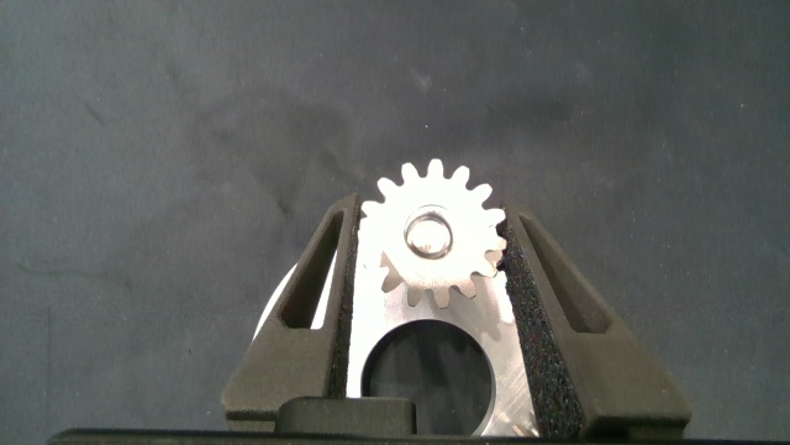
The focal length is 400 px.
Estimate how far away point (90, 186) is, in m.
0.168
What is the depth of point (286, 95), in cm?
17.4
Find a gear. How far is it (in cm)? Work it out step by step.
Pixel: (432, 223)
Edge pixels: (381, 248), (503, 213)
Span in the image = sqrt((503 - 381)^2 + (248 - 213)^2) = 127 px
Actual span ≈ 3.5 cm
Depth = focal length * actual span / span in the image = 400 * 3.5 / 127 = 11.0 cm
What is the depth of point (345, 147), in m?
0.170
